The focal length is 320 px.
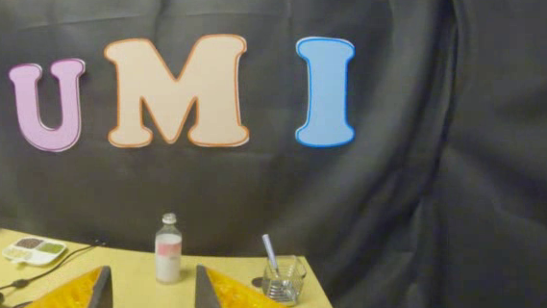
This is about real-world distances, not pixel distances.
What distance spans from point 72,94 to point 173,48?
33.3 centimetres

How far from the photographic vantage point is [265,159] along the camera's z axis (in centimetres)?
85.1

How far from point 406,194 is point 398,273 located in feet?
1.030

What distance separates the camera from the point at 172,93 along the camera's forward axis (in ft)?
2.575

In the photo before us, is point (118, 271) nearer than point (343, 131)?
Yes

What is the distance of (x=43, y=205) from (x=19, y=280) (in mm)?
355

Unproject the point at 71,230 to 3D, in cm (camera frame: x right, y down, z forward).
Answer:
(-60.0, 28.5, 78.3)

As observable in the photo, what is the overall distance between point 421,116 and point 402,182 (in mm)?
232

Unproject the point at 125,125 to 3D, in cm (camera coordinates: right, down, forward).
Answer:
(-40.0, -8.8, 77.2)

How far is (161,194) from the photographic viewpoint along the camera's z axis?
81.5 cm

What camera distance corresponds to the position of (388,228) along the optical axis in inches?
37.38

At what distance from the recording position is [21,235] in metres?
0.688

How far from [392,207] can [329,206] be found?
22.8 centimetres

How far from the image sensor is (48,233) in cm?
77.1

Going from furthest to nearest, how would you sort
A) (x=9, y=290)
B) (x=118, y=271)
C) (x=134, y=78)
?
(x=134, y=78) > (x=118, y=271) > (x=9, y=290)

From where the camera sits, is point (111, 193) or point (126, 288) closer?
point (126, 288)

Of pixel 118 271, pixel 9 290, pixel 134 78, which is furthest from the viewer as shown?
pixel 134 78

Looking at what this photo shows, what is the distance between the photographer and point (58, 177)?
753 mm

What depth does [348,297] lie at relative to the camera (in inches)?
38.13

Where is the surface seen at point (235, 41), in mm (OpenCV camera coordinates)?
(-88, -345, 798)

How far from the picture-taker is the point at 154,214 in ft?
2.689

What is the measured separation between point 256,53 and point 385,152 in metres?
0.494

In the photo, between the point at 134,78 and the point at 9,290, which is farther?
the point at 134,78
